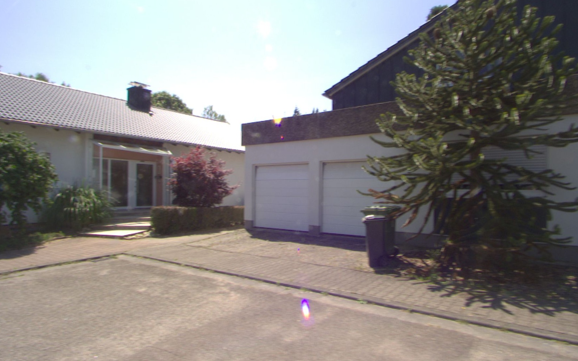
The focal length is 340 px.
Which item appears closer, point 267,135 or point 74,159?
point 267,135

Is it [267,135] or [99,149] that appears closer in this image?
[267,135]

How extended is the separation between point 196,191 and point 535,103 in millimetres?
11496

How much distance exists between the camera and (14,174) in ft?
27.3

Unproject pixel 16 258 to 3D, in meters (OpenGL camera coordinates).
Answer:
(-5.99, -1.64, -7.51)

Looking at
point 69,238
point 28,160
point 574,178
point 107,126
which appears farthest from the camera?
point 107,126

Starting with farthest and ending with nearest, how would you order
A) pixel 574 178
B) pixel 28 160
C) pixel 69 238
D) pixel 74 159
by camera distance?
pixel 74 159 > pixel 69 238 > pixel 28 160 > pixel 574 178

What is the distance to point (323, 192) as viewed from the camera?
1044 centimetres

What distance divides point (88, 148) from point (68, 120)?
117 centimetres

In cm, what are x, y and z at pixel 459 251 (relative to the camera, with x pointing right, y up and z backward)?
(306, -124, -619)

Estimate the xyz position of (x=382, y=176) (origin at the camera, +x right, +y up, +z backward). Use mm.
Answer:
(2079, 84, -7727)

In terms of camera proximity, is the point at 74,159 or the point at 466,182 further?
the point at 74,159

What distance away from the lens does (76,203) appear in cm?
1156

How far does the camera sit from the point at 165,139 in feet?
50.5

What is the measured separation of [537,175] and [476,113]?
1.56 m

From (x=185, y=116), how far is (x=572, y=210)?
21.0 meters

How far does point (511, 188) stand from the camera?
6.30m

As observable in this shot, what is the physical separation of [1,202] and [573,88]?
12.9 m

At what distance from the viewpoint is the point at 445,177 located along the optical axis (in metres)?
6.18

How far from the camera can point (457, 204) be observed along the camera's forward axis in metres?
6.98

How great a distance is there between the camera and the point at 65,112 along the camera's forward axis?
45.4 ft

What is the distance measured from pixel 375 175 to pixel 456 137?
2285 mm

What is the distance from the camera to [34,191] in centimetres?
884
